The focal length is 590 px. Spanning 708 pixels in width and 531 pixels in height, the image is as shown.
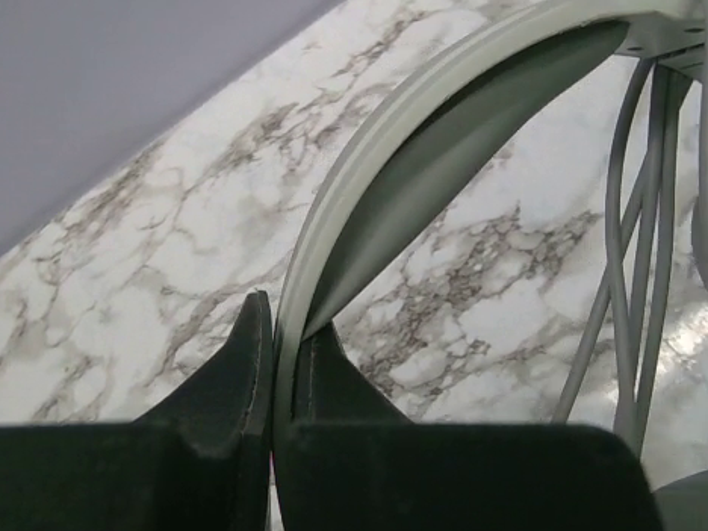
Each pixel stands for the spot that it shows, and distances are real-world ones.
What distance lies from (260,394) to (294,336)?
0.025m

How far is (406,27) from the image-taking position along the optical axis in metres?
0.536

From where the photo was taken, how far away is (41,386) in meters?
0.491

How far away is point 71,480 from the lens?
0.032 m

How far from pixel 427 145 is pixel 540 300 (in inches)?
12.43

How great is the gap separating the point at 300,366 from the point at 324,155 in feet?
1.364

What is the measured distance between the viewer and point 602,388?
374 millimetres

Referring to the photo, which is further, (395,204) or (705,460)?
(705,460)

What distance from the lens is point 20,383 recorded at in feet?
1.636

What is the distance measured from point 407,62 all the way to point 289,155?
0.132m

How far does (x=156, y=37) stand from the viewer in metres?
0.503

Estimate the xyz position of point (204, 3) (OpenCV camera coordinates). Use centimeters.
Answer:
(-13.1, -23.0, 50.5)

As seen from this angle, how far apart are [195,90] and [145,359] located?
0.865 feet

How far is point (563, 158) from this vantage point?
0.442 metres

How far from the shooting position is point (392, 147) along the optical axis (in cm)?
11.1

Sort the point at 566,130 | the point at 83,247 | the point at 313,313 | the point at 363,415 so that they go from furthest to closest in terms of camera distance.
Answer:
the point at 83,247 > the point at 566,130 > the point at 313,313 > the point at 363,415

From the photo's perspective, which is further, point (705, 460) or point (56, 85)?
point (56, 85)

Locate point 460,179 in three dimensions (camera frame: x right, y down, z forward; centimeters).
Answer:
(2.1, -1.7, 12.0)

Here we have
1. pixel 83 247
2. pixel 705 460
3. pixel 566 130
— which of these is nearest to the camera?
pixel 705 460

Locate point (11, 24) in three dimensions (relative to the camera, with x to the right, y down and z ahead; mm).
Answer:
(-262, -184, 431)

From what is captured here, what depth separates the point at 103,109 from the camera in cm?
52.7

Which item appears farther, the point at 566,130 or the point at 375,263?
the point at 566,130

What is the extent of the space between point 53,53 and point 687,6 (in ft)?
1.575
